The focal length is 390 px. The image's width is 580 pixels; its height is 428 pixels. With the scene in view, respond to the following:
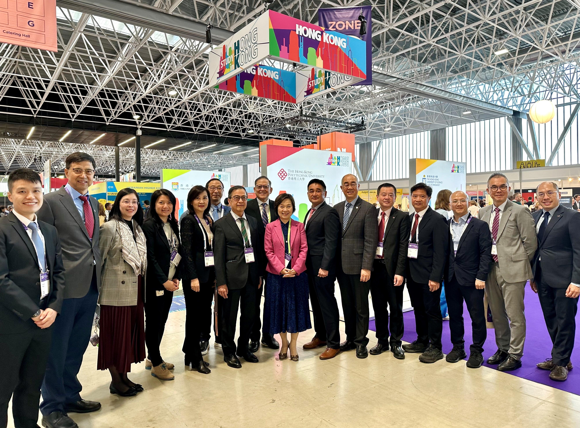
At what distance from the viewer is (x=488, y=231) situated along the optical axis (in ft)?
11.4

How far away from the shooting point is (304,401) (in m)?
2.88

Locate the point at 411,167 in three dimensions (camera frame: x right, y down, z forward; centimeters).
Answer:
(212, -82, 689)

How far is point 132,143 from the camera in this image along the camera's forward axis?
21.5 m

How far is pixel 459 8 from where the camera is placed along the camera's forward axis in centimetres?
1097

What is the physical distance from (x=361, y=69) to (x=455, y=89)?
13.5m

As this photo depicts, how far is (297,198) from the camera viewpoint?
23.6 feet

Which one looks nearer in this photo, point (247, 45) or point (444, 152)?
point (247, 45)

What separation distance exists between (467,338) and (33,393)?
388 centimetres

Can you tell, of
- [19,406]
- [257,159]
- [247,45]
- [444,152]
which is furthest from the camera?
[257,159]

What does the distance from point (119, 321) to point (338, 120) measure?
50.3ft

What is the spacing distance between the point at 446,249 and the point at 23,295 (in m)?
3.24

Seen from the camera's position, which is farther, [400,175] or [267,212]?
[400,175]

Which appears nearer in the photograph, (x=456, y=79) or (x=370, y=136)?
(x=456, y=79)

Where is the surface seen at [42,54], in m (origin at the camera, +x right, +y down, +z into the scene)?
(-7.60, -4.88, 12.09)

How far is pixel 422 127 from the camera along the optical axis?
2336 cm

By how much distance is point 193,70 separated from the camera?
14.5 meters

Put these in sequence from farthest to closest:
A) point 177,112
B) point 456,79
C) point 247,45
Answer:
point 177,112 → point 456,79 → point 247,45

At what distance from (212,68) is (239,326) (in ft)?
10.1

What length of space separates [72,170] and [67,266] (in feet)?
2.07

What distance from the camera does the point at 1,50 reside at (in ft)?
35.8

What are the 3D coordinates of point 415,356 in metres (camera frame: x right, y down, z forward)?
(1.20, 1.37, 3.78)

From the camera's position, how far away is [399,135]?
24969 millimetres
